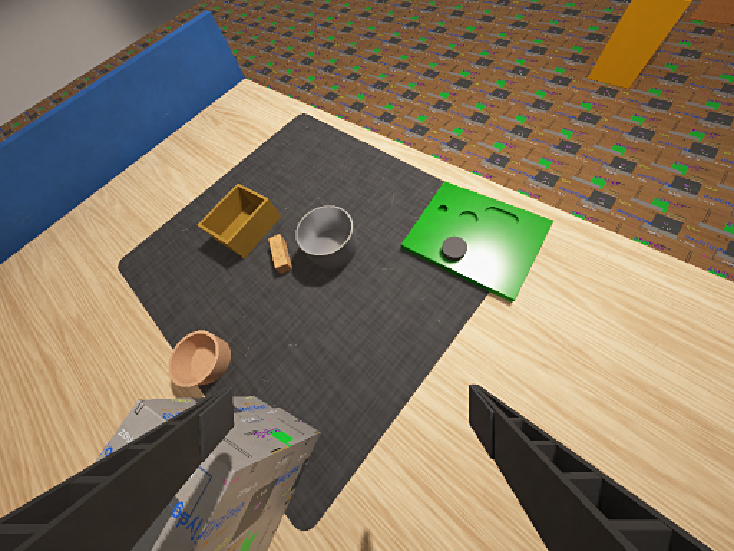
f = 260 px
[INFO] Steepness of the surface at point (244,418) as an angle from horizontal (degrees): 90°
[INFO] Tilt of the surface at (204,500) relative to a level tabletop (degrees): 0°
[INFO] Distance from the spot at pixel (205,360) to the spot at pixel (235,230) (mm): 194 millimetres
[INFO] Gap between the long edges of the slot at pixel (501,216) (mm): 21 millimetres
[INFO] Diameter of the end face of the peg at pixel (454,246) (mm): 30 millimetres
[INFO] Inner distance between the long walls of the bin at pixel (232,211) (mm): 59 millimetres
